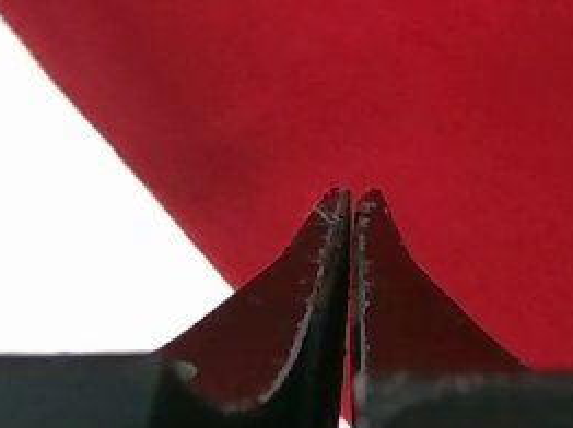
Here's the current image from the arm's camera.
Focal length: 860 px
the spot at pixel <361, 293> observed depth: 10.0 cm
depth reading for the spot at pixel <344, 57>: 19.6 cm
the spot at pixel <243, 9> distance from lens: 19.3 cm
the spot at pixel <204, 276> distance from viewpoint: 21.7 cm
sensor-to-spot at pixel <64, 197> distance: 20.9 cm
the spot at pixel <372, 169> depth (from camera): 20.3 cm
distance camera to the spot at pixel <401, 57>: 19.6 cm
